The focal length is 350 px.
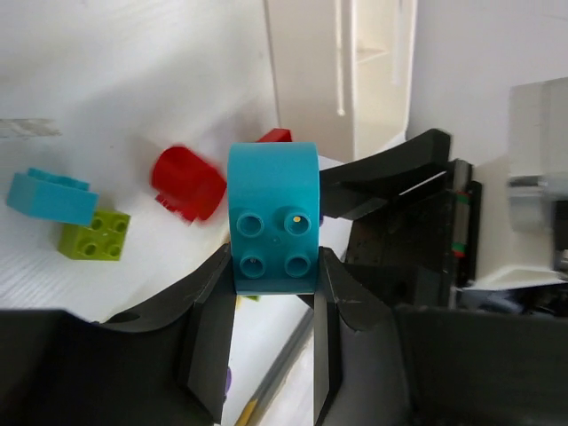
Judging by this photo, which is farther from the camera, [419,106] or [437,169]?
[419,106]

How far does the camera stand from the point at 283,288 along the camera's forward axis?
0.448 feet

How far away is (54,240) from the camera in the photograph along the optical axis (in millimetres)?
212

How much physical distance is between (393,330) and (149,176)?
248mm

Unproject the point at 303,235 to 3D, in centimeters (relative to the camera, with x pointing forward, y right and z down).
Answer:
(12.7, 0.7, 0.7)

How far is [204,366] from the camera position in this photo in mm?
91

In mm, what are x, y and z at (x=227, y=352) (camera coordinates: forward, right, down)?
(125, -20, 49)

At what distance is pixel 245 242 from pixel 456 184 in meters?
0.105

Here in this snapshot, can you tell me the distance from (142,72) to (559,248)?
0.247m

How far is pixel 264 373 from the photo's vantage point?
17.74 inches

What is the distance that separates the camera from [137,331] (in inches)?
2.16

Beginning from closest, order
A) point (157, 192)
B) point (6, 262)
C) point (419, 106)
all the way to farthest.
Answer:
point (6, 262) < point (157, 192) < point (419, 106)

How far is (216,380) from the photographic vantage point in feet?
0.352

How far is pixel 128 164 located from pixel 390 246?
181 mm

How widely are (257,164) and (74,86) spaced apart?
14.7 cm

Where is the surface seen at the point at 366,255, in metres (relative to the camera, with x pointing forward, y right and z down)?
(0.214, 0.050, 0.024)

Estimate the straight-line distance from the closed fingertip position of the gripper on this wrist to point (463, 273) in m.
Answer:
0.084

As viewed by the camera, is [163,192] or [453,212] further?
[163,192]

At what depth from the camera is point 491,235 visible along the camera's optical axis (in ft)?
0.476

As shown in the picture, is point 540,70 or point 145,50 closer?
point 145,50

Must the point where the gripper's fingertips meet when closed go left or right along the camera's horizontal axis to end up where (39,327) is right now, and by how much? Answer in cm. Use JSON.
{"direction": "left", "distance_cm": 2.0}

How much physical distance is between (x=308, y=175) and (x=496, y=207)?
0.279 ft

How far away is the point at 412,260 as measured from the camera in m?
0.168

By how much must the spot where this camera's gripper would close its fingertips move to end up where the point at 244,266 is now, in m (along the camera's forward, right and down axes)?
(-0.017, -0.009, 0.003)

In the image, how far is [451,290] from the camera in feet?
0.469

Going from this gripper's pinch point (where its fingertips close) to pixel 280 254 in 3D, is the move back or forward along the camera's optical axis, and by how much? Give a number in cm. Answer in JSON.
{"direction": "back", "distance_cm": 1.9}

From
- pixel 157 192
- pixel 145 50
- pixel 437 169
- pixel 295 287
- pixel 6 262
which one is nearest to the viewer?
pixel 295 287
